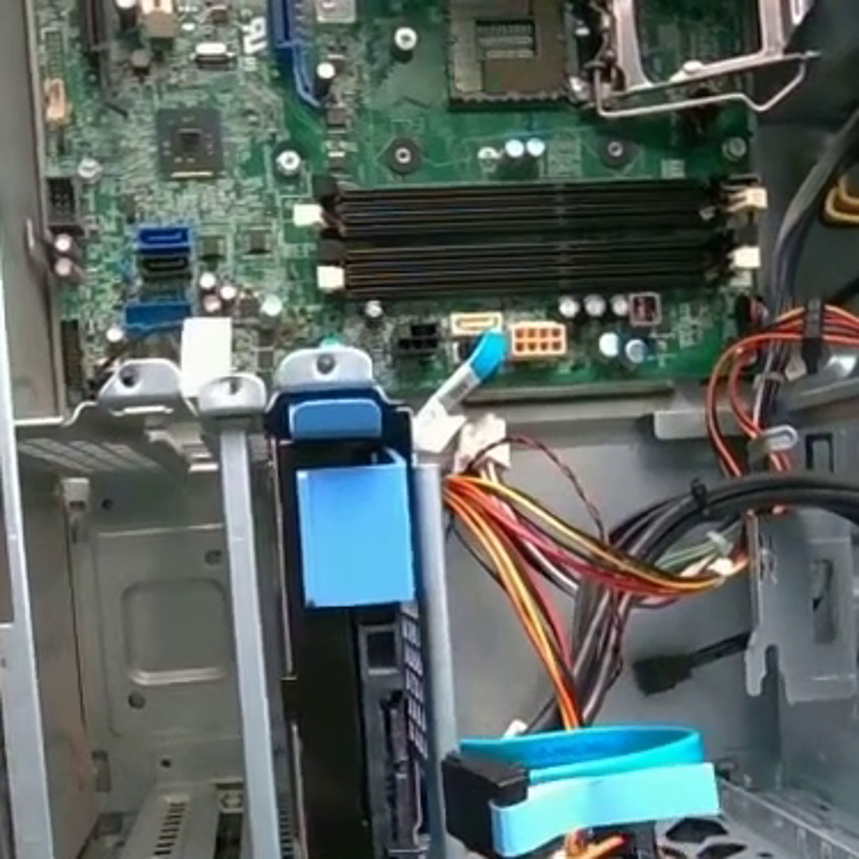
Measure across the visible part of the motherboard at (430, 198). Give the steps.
Physical size ≈ 22.7 cm
Edge pixels: (47, 198), (729, 198)
Size in pixels = 729 - 47 = 682 px
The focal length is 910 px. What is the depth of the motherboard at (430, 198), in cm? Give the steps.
Distance = focal length · physical size / size in pixels = 910 · 22.7 / 682 = 30.3 cm
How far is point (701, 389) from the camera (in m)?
0.330
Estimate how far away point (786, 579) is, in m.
0.283
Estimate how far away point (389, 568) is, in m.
0.172
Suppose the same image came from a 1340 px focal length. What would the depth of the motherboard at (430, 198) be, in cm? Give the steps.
Distance = focal length · physical size / size in pixels = 1340 · 22.7 / 682 = 44.6 cm
